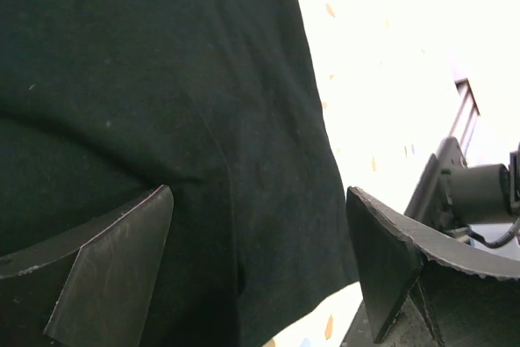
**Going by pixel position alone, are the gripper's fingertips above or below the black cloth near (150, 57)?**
below

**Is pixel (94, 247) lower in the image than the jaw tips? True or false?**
true

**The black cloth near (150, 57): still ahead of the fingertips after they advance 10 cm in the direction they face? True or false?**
false

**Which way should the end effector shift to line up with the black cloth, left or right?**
left

